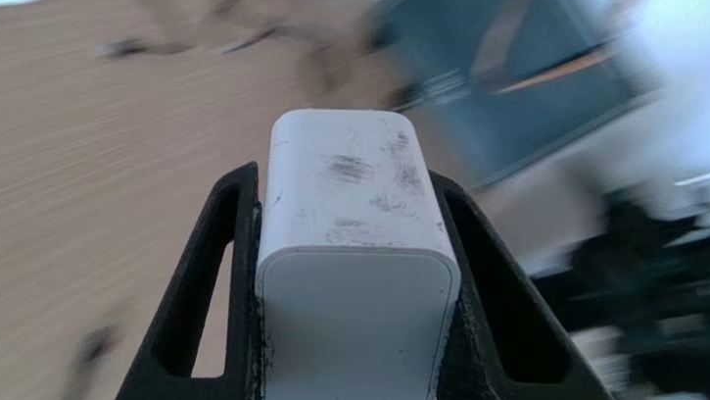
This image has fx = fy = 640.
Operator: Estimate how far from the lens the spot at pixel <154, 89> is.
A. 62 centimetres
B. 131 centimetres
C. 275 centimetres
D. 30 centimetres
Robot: A
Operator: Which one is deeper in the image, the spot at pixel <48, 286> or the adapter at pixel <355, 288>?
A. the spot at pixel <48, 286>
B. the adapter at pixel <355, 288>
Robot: A
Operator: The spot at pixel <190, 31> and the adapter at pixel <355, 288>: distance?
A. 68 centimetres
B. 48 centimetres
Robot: A
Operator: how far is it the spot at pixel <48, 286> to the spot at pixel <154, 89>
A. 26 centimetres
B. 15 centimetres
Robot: A
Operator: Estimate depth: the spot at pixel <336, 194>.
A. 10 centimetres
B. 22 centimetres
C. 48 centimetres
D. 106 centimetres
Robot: A
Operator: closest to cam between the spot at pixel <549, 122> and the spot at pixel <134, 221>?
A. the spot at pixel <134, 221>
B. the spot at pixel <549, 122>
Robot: A
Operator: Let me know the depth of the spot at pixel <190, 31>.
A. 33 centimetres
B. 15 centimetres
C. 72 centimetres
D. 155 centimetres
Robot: C
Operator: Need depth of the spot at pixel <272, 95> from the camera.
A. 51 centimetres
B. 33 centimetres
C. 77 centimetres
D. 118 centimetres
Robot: C
